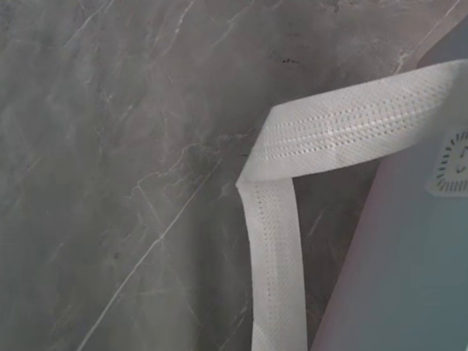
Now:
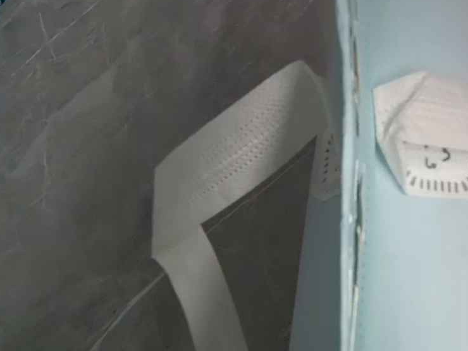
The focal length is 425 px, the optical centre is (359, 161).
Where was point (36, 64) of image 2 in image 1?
out of view
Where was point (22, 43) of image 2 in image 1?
out of view
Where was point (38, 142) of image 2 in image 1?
out of view
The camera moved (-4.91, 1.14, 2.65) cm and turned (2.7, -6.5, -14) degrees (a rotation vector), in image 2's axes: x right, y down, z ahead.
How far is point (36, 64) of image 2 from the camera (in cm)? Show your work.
In image 1: out of view, so can't triangulate
Depth by eye ≈ 42.2 cm
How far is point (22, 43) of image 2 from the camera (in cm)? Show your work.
In image 1: out of view, so can't triangulate
Depth by eye ≈ 43.5 cm
